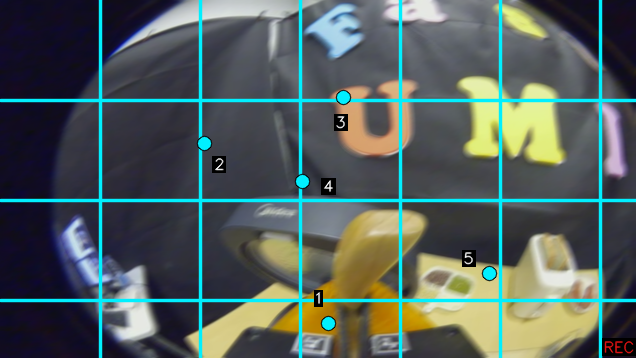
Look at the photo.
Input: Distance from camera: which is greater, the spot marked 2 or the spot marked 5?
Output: the spot marked 2
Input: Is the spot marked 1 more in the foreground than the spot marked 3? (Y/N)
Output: Y
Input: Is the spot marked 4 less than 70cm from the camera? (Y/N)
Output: N
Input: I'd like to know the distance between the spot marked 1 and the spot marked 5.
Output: 64.1cm
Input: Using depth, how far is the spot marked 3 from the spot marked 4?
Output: 45.2cm
